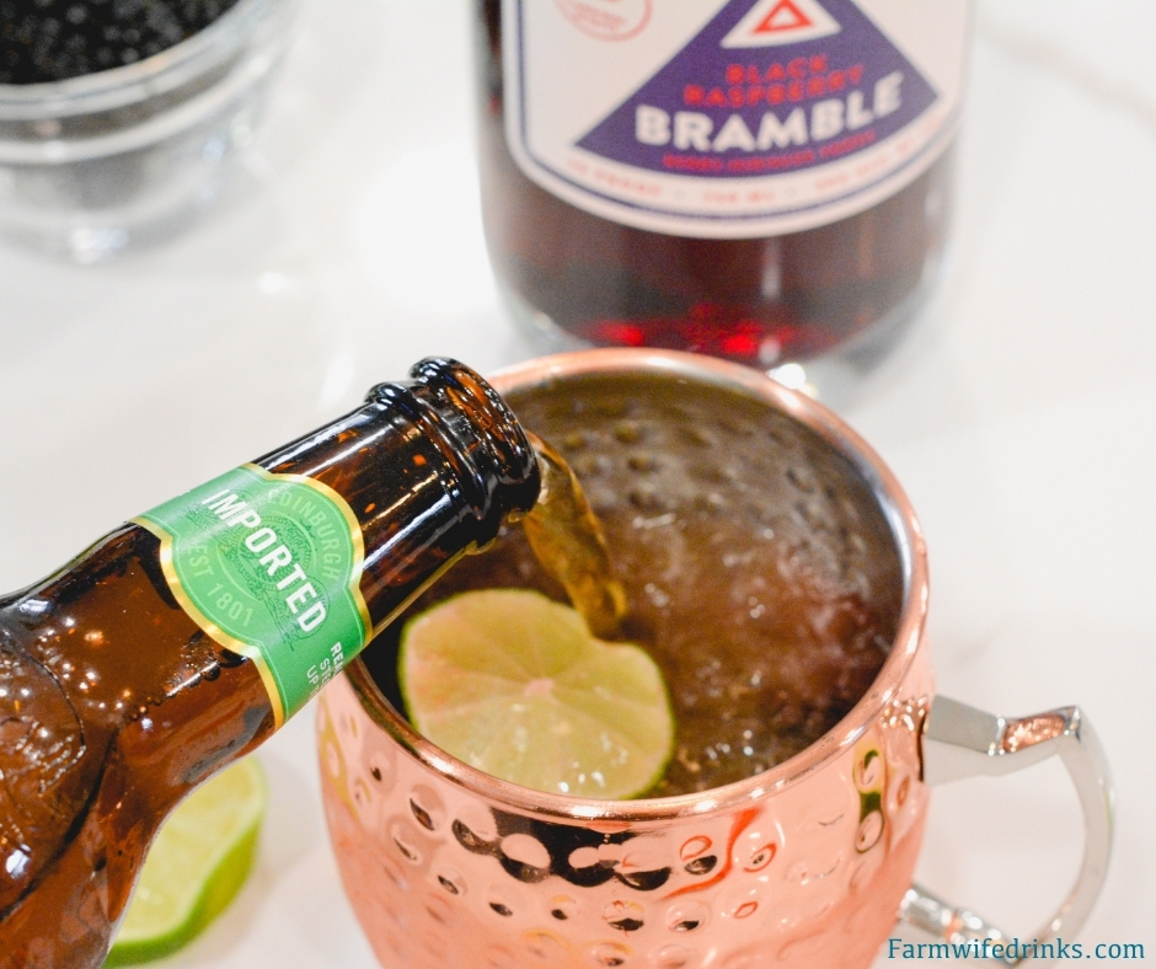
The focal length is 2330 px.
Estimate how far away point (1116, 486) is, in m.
0.46
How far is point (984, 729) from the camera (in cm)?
33.6
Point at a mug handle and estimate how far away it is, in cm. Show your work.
Pixel: (1000, 755)
Edges: (1005, 964), (1022, 718)
Apparent size = √((1022 − 1005)² + (964 − 718)²) = 247 px
Physical size ≈ 3.6 cm
Depth = focal length × physical size ÷ apparent size = 2330 × 3.6 ÷ 247 = 34.0 cm
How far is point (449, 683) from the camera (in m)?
0.36
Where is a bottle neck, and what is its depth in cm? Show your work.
Pixel: (421, 475)
Edges: (362, 531), (499, 399)
Apparent size = √((499 − 362)² + (531 − 399)²) = 190 px
Physical size ≈ 2.7 cm
Depth = focal length × physical size ÷ apparent size = 2330 × 2.7 ÷ 190 = 33.1 cm
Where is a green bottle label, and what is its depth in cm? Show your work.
Pixel: (269, 576)
Edges: (203, 485), (338, 672)
Apparent size = √((338 − 203)² + (672 − 485)²) = 231 px
Physical size ≈ 3.1 cm
Depth = focal length × physical size ÷ apparent size = 2330 × 3.1 ÷ 231 = 31.3 cm
